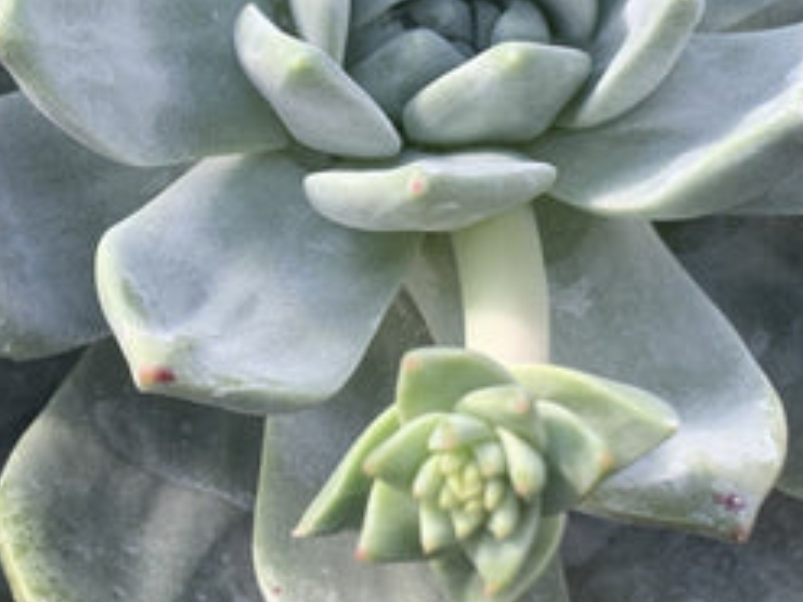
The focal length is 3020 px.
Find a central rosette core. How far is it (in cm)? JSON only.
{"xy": [424, 37], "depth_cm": 24.1}
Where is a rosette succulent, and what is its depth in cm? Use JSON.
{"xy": [411, 86], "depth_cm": 24.2}
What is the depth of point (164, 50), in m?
0.237
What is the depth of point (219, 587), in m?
0.249
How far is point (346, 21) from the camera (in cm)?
24.0
